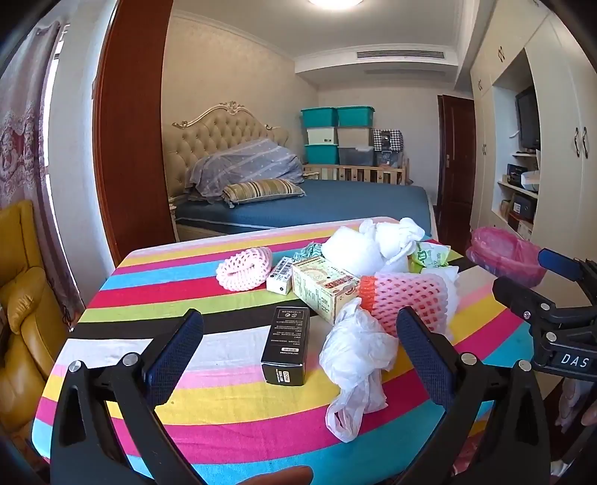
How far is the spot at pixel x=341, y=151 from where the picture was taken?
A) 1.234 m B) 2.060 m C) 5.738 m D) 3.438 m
D)
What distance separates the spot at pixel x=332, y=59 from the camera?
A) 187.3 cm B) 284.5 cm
B)
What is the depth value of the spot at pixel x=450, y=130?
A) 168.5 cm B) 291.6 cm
B)
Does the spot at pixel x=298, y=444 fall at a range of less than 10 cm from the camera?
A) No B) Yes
A)
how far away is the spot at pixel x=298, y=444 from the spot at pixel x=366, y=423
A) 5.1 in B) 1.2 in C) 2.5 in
C)
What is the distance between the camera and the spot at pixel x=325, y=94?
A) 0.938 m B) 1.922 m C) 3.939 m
C)
